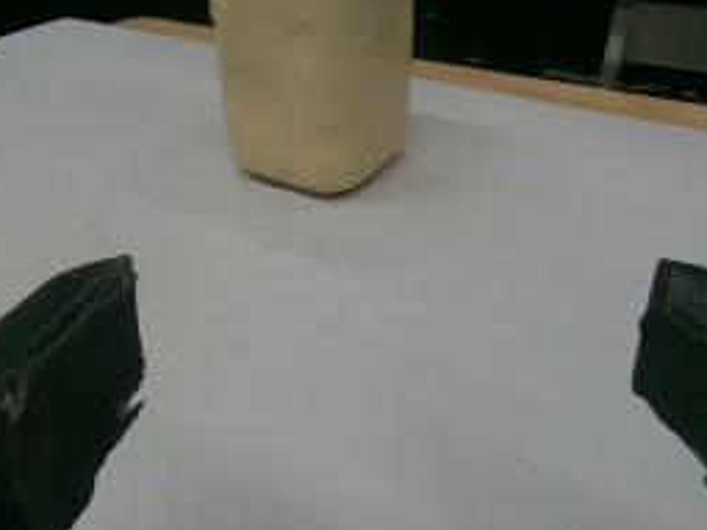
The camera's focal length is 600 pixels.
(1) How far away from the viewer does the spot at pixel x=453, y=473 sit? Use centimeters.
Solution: 18.7 cm
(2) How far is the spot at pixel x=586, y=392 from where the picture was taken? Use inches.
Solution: 8.3 in
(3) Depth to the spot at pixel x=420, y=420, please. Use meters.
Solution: 0.203 m
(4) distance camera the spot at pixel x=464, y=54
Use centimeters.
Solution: 198.3 cm
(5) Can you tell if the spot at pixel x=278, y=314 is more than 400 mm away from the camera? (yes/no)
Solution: no
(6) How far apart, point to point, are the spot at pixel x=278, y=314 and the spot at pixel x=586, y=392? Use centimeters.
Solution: 11.8 cm
